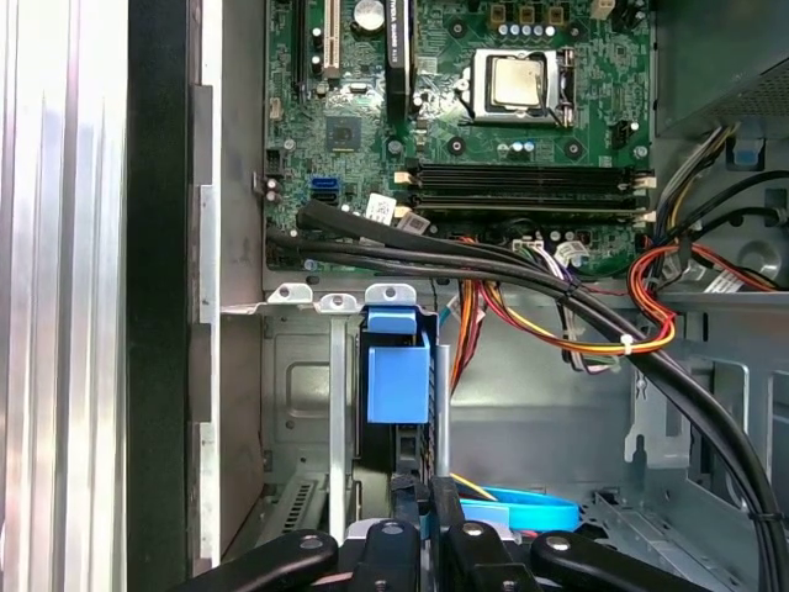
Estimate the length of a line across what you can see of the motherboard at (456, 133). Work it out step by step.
Real size ≈ 24.8 cm
Edges: (265, 133), (649, 133)
Apparent size = 649 − 265 = 384 px
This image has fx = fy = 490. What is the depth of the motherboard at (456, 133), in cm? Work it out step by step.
Depth = focal length × real size / apparent size = 490 × 24.8 / 384 = 31.6 cm
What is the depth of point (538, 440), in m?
0.331
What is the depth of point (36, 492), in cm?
32.6
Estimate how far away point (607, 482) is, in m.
0.332
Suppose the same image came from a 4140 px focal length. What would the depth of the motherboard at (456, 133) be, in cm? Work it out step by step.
Depth = focal length × real size / apparent size = 4140 × 24.8 / 384 = 267.4 cm
